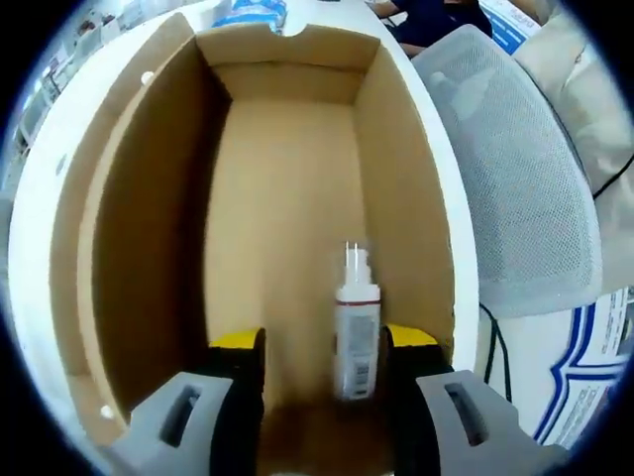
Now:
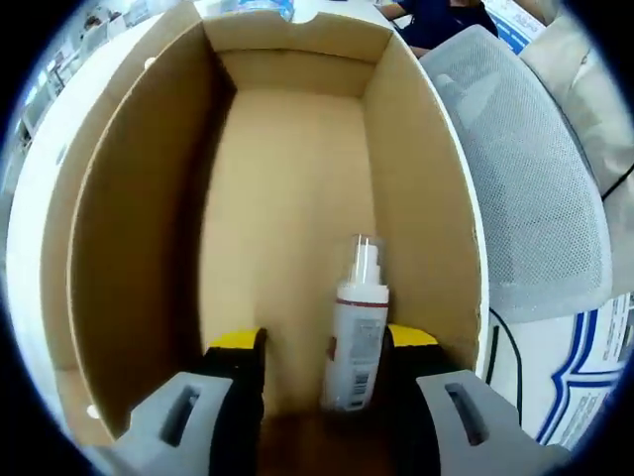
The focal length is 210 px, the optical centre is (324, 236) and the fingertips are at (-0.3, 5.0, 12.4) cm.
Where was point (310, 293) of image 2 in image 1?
[309, 292]
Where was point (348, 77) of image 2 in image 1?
[339, 86]
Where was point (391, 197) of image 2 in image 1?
[379, 201]
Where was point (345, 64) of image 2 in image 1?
[335, 74]
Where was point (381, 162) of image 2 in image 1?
[370, 167]
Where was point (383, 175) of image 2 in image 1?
[372, 179]
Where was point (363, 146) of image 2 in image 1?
[353, 151]
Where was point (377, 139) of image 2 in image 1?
[367, 146]
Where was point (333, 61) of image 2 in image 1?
[323, 72]
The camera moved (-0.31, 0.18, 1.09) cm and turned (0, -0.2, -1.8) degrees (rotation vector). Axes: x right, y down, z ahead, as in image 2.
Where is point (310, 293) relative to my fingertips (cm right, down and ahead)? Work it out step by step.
In image 1: (309, 292)
Lens distortion: small
With the camera's turn undone = (309, 292) rotated by (0, 0.2, 1.8) degrees = (308, 291)
Parallax in x = 308 − 310 = -2 px, too small to triangulate
Estimated depth ≈ 13.2 cm
Right of the camera = (x − centre x) × depth / focal length = (310 − 324) × 13.2 / 210 = -0.9 cm
Down from the camera = (y − centre y) × depth / focal length = (293 − 236) × 13.2 / 210 = 3.6 cm
Offset = (right, down, depth) − fingertips = (-0.9, 3.6, 13.2) − (-0.3, 5.0, 12.4) = (-0.6, -1.4, 0.8) cm
Between the fingers? maybe
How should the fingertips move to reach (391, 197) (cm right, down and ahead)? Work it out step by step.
In image 1: (379, 201)
Lens distortion: small
With the camera's turn undone = (379, 201) rotated by (0, 0.2, 1.8) degrees = (381, 203)
Parallax in x = 381 − 391 = -10 px
Pixels from centre = 381 − 324 = 57 px
Depth = (focal length × move right − pixels from centre × move ahead) / parallax = (210 × (-0.31) − 57 × 1.09) / (-10) = (-65.1 − 62.13) / (-10) = -127.23 / (-10) = 12.7 cm
Right of the camera ≈ 4.3 cm
Down from the camera ≈ -2.4 cm
Offset = (right, down, depth) − fingertips = (4.3, -2.4, 12.7) − (-0.3, 5.0, 12.4) = (4.6, -7.4, 0.3) cm
Between the fingers? no
